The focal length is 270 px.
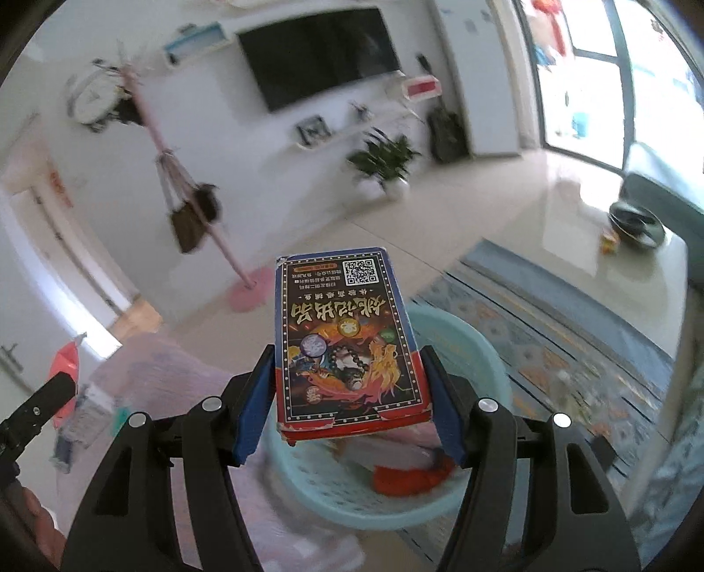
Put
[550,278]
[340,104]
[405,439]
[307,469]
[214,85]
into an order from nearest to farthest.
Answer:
[307,469] → [405,439] → [550,278] → [214,85] → [340,104]

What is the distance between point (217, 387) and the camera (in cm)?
25.6

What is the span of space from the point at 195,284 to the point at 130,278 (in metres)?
0.489

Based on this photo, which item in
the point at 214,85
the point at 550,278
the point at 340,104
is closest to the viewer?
the point at 550,278

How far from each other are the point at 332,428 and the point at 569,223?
98.7 centimetres

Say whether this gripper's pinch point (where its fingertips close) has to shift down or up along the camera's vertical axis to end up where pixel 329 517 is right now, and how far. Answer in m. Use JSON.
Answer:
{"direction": "down", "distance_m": 0.178}

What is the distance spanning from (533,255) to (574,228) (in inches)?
9.73

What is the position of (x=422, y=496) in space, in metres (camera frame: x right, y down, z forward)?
(0.107, 0.316, 0.308)

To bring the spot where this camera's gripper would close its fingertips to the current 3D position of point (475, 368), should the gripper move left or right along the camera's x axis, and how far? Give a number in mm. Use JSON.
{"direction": "right", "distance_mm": 139}

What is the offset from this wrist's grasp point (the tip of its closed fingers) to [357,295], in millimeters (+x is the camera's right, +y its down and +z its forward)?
(1, -33, -8)

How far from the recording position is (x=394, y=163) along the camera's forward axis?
1.652 m

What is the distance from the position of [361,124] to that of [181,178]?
1211 millimetres

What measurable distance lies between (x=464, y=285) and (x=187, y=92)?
1.700 meters

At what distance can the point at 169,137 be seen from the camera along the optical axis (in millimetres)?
1123

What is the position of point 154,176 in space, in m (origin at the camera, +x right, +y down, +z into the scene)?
(-1.154, -0.645, 1.179)

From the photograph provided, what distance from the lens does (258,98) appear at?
1281 millimetres

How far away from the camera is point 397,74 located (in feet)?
5.142

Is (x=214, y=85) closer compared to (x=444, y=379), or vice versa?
(x=444, y=379)

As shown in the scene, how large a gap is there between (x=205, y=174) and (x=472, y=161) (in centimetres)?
210.1

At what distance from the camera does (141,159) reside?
108.7cm

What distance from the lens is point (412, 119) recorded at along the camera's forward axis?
1.834 meters

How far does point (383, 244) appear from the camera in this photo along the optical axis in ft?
5.113

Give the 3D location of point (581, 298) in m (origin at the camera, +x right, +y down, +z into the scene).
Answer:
(0.572, 0.030, 0.493)

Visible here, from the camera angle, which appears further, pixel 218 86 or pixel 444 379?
pixel 218 86

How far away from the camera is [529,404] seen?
1.302ft

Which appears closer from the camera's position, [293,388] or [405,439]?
[293,388]

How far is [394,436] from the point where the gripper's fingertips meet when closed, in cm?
31.2
